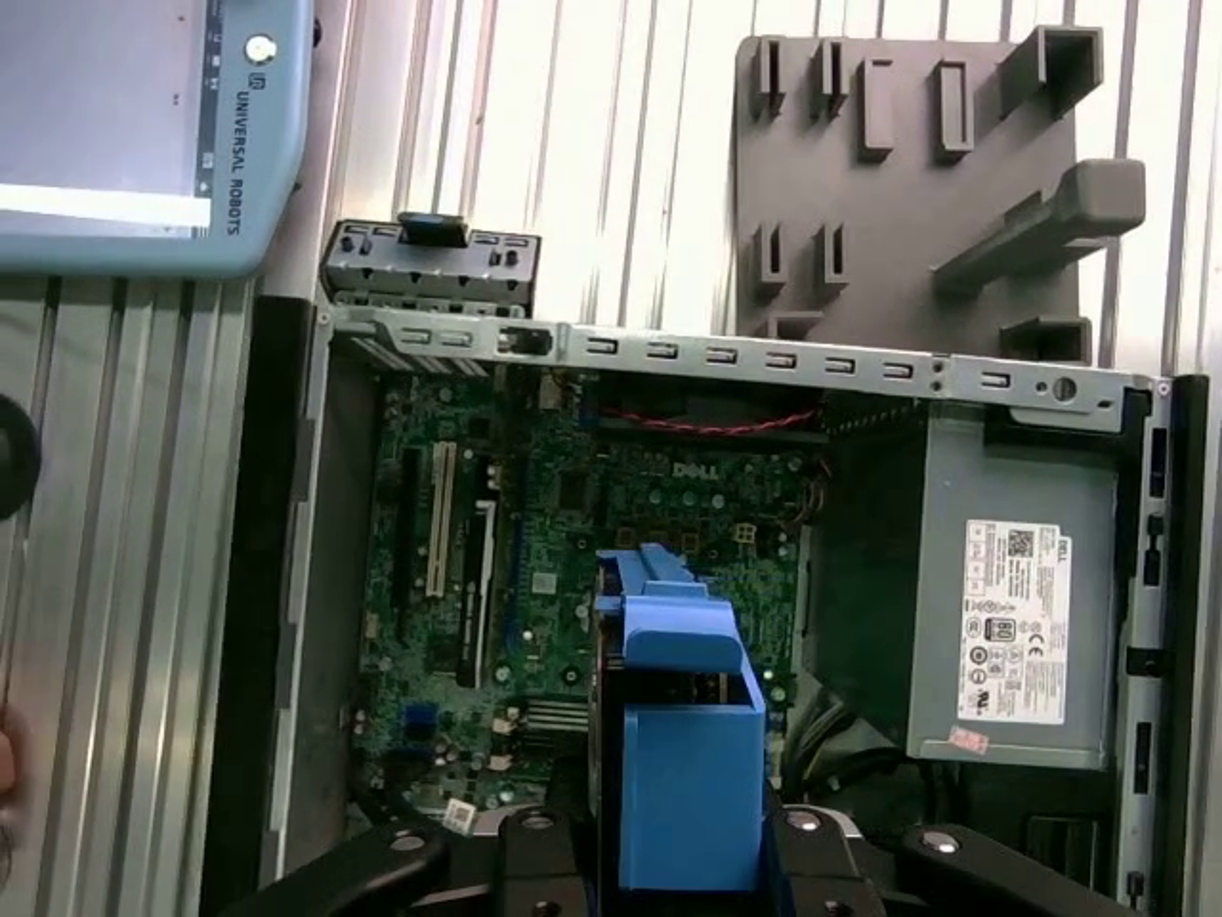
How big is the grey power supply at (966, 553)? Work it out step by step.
Actual span: about 13.5 cm
Edges: (954, 756), (976, 407)
Span in pixels = sqrt((976 - 954)^2 + (756 - 407)^2) = 350 px
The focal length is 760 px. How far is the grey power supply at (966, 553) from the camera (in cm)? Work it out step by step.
Distance = focal length * actual span / span in pixels = 760 * 13.5 / 350 = 29.3 cm
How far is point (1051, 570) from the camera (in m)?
0.29
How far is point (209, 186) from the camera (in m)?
0.41
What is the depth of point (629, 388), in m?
0.29
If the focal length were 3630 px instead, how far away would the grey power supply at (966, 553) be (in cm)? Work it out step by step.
Distance = focal length * actual span / span in pixels = 3630 * 13.5 / 350 = 140.0 cm
